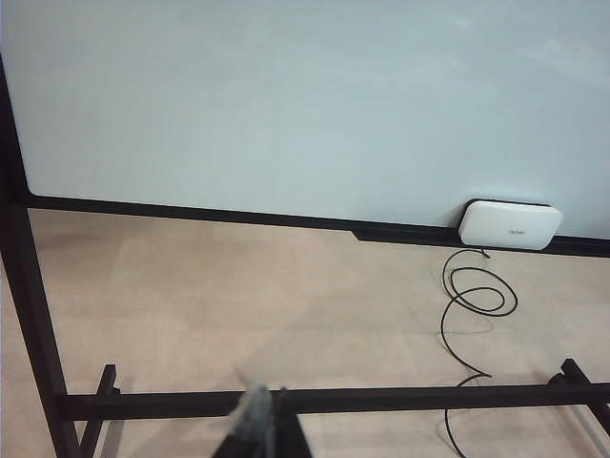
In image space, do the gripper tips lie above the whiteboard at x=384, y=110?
no
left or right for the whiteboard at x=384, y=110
right
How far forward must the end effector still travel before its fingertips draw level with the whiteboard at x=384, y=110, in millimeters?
418
